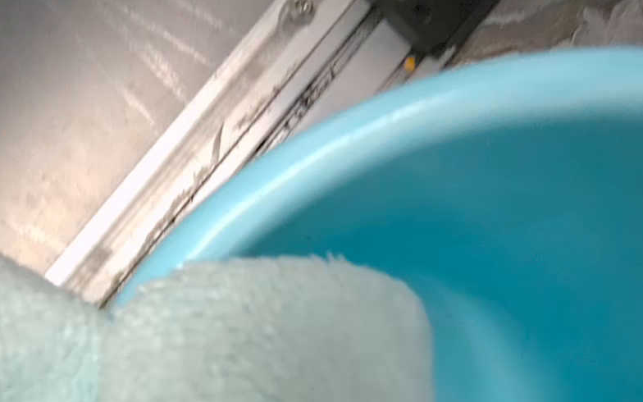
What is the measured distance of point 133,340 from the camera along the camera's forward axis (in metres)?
0.074

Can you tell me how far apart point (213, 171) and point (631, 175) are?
192 mm

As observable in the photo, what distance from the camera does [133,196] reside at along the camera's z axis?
0.867 ft

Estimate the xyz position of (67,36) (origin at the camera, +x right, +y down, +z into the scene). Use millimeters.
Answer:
(-125, -75, 263)

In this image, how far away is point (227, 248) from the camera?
0.094 m

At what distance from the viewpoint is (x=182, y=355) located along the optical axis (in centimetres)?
7.3

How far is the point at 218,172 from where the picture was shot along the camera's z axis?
0.282 meters

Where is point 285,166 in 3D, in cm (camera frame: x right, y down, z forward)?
(-0.7, -0.5, 10.0)

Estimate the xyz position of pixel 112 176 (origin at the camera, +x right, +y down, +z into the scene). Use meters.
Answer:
(-0.104, -0.011, 0.261)

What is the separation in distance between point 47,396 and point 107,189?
20.4 cm

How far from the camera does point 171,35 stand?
281mm

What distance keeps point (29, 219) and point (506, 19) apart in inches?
10.77

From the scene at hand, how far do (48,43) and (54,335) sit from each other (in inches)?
8.95

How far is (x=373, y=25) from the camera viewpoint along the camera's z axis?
32.0 centimetres

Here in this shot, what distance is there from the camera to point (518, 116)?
11.2cm

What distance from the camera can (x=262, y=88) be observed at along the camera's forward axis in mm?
296
